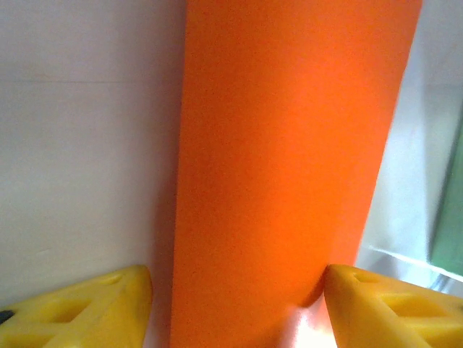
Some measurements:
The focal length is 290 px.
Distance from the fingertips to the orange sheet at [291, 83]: 6 cm.
